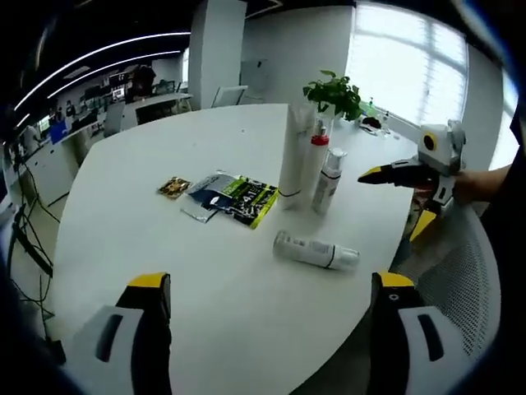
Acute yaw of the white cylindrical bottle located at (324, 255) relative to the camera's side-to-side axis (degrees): 19°
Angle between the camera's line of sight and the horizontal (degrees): 39°
